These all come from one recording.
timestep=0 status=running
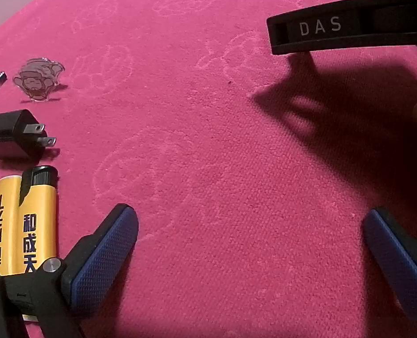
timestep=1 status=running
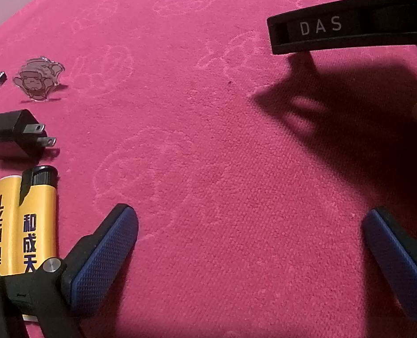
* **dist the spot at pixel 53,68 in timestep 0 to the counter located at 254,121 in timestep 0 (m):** 0.14
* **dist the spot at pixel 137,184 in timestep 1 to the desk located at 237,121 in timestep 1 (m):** 0.06
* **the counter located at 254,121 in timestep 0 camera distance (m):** 0.14
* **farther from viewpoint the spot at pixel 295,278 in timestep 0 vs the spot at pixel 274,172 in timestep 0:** spot at pixel 274,172 in timestep 0
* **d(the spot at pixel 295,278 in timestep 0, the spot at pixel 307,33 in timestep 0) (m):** 0.10
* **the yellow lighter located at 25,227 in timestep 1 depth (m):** 0.11
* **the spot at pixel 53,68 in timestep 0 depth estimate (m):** 0.16
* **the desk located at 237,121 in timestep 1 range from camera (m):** 0.14
